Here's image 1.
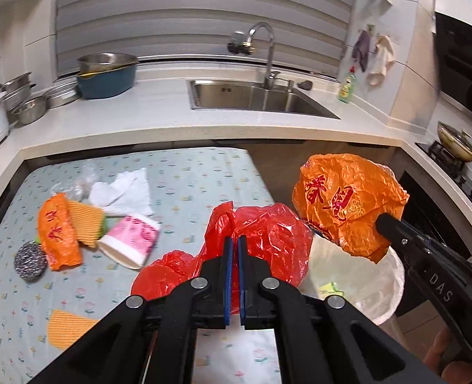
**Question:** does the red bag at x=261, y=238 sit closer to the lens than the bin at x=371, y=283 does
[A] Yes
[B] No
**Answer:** A

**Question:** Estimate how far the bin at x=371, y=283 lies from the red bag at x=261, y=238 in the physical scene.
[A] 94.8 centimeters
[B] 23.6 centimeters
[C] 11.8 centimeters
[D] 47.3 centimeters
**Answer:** D

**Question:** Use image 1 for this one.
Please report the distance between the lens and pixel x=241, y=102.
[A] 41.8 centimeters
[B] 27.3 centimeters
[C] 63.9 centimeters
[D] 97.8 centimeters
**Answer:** D

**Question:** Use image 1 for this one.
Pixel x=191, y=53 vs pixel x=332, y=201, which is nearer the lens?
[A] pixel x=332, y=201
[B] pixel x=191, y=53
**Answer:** A

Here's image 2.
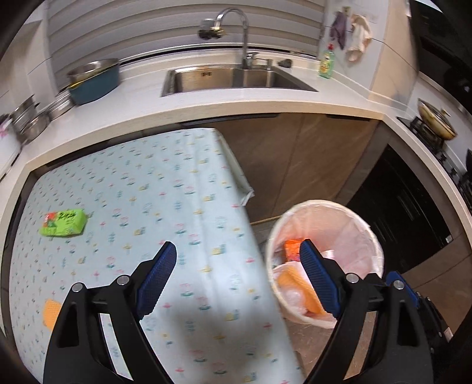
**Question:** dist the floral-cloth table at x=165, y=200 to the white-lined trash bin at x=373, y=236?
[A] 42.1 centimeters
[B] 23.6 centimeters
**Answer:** A

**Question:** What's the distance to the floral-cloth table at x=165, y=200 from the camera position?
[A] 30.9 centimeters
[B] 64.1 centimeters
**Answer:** A

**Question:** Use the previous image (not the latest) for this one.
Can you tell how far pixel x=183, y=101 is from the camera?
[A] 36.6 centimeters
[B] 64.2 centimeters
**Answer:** B

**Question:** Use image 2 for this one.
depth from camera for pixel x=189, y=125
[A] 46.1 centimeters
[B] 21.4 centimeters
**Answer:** A

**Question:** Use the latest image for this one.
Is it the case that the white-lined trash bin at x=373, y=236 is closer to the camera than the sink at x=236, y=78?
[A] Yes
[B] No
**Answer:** A

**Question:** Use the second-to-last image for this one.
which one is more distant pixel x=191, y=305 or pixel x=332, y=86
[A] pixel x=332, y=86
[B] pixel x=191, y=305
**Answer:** A

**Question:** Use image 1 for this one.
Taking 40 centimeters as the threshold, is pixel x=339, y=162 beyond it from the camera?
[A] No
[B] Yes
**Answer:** A

